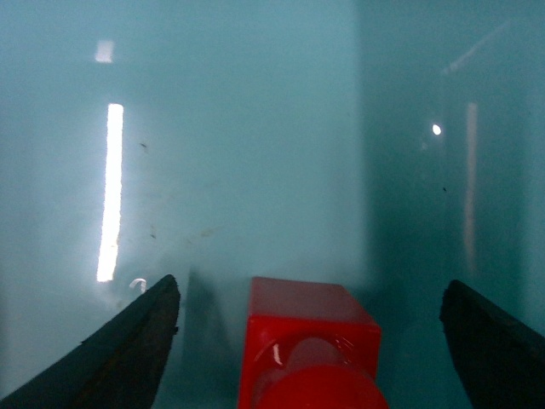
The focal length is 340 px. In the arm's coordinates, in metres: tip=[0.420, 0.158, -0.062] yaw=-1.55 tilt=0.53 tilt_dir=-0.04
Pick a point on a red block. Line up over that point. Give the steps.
Red block: at (307, 340)
Going straight down, the gripper lands at: (307, 291)
Error right in the image ~ -0.002 m
Error up in the image ~ -0.006 m
Image right, in the arm's axes = (cos(yaw), sin(yaw)) = (cos(-1.55), sin(-1.55)) = (0.021, -1.000)
Image up, in the arm's axes = (-sin(yaw), cos(yaw)) = (1.000, 0.021)
Move = error right * image right + error up * image up = -0.002 * (0.021, -1.000) + (-0.006) * (1.000, 0.021) = (-0.006, 0.002) m
Goal = tip + move = (0.420, 0.158) + (-0.006, 0.002) = (0.414, 0.160) m
Length of the move = sqrt((-0.006)**2 + 0.002**2) = 0.006 m
Lined up before moving (within 0.02 m)? 0.006 < 0.02, so yes
